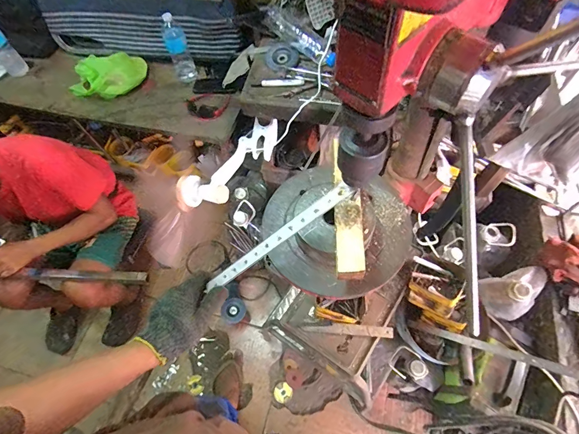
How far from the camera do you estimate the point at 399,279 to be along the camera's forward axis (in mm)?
898

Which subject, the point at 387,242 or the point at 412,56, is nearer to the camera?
the point at 412,56

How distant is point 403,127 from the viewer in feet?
1.833

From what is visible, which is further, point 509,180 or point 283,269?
point 509,180

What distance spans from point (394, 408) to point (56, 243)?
1234 millimetres

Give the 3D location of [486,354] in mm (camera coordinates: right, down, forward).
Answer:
(525, 368, 913)

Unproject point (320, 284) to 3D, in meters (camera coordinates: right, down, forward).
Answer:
(0.049, 0.107, 0.544)

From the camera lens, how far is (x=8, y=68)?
4.451 ft

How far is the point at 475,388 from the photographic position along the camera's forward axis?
2.917 ft

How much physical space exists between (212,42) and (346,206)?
43.66 inches

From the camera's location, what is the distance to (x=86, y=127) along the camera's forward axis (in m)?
1.373

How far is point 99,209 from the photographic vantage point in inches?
43.34

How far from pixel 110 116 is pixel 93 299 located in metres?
0.708

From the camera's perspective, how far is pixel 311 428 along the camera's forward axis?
3.929 ft

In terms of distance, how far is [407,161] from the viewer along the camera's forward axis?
1.942 feet

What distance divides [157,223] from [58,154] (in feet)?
1.352

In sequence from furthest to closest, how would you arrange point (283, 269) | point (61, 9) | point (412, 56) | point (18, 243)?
point (61, 9) → point (18, 243) → point (283, 269) → point (412, 56)

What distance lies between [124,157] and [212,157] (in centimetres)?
43.8

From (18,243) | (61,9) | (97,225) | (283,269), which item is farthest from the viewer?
(61,9)

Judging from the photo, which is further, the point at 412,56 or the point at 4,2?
the point at 4,2

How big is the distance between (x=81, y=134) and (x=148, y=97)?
345mm

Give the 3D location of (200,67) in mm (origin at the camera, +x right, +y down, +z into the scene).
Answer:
(-349, -588, 1347)

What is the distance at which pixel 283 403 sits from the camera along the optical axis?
123.9 centimetres
